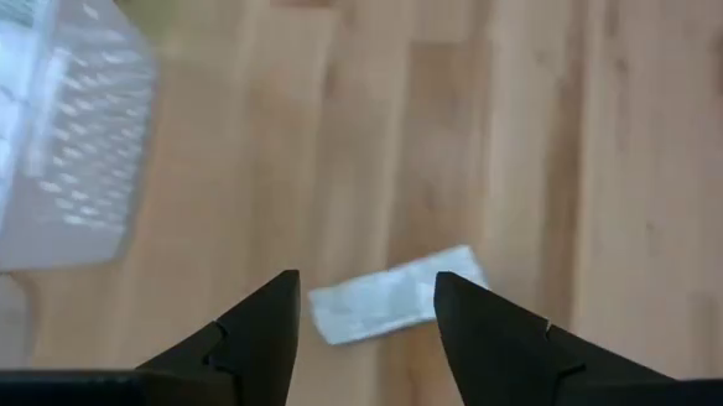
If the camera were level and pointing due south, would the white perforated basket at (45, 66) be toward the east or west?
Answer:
east
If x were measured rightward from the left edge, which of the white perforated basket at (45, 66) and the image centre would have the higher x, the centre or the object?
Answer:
the centre
